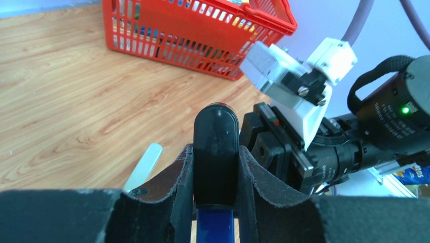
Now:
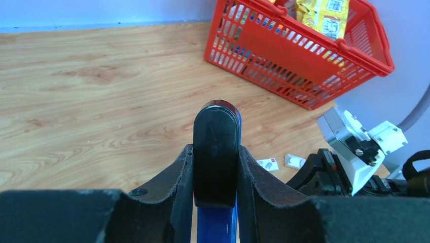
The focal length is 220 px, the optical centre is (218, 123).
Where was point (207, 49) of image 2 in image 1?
[107, 36]
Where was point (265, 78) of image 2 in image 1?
[183, 57]
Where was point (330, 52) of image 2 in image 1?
[239, 18]
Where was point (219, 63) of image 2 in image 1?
[127, 50]
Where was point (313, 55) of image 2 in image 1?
[223, 24]
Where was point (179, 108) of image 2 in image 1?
[90, 110]
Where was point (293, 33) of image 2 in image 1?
[197, 2]
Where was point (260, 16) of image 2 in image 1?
out of view
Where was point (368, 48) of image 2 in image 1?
[272, 10]
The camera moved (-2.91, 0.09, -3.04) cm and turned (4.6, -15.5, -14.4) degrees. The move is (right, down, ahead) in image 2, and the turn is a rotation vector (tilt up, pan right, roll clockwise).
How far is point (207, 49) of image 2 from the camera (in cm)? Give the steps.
Same point in image 1: (107, 36)
Lens distortion: small
Without the rotation = (107, 36) rotated by (-4.6, 15.5, 14.4) degrees = (195, 47)
Disparity in x = 195 − 207 = -12 px
Pixels from centre = 195 − 218 = -23 px
Depth = (focal length × move right − pixels from centre × move ahead) ÷ disparity = (220 × (-2.91) − (-23) × (-3.04)) ÷ (-12) = (-640.2 − 69.92) ÷ (-12) = -710.12 ÷ (-12) = 59.2 cm
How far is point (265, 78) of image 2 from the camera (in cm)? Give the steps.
Same point in image 1: (183, 57)
Lens distortion: small
Without the rotation = (183, 57) rotated by (-4.6, 15.5, 14.4) degrees = (257, 77)
Disparity in x = 257 − 265 = -8 px, too small to triangulate
Depth by eye ≈ 62.6 cm
